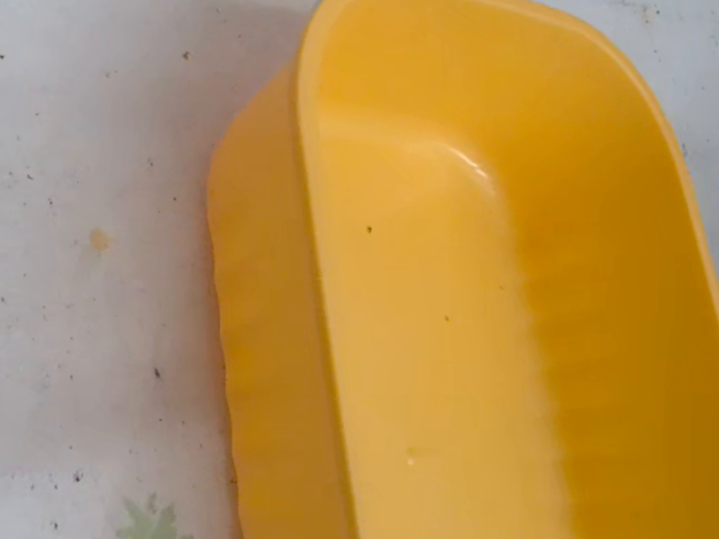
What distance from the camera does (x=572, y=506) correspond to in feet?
1.00

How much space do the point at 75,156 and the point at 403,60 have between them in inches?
4.45

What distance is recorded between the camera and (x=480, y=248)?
0.31 meters

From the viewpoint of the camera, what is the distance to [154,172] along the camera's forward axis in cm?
21.5

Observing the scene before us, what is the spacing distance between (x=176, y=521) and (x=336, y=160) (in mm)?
131

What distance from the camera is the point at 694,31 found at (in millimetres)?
497

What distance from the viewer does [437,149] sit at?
0.31 metres

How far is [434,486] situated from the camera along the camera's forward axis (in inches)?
10.43

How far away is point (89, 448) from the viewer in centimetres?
18.3

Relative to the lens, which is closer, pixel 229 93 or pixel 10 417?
pixel 10 417

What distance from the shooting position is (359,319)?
25.9cm

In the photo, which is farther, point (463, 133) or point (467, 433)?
point (463, 133)

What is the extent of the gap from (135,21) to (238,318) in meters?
0.10

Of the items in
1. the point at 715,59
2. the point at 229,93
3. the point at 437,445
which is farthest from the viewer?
the point at 715,59

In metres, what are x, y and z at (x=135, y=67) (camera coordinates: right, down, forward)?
(-0.070, -0.059, 0.219)

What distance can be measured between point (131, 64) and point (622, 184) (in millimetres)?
182

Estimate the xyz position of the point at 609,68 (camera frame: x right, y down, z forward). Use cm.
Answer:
(8.0, -6.4, 27.9)

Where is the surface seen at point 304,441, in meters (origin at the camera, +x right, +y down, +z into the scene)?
(-0.014, 0.038, 0.178)

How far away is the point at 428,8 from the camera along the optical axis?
22.8 cm

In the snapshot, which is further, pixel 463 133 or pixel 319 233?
pixel 463 133

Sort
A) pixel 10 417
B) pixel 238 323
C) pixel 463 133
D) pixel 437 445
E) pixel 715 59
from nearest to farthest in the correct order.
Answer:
pixel 10 417 < pixel 238 323 < pixel 437 445 < pixel 463 133 < pixel 715 59

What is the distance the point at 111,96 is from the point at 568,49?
153 millimetres

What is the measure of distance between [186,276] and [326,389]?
0.07 metres
